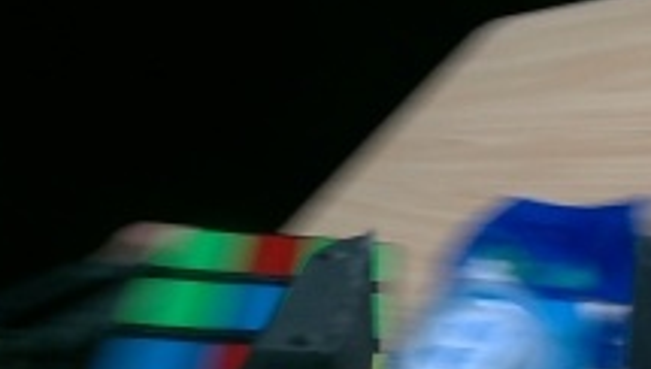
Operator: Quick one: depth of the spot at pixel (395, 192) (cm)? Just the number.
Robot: 50.6
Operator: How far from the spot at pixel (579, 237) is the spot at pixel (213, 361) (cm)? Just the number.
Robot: 17.5
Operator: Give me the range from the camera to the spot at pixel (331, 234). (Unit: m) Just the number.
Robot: 0.521
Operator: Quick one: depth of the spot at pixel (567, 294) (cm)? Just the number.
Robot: 27.3
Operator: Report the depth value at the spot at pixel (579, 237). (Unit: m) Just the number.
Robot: 0.289
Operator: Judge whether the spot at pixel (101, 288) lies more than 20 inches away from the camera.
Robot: no
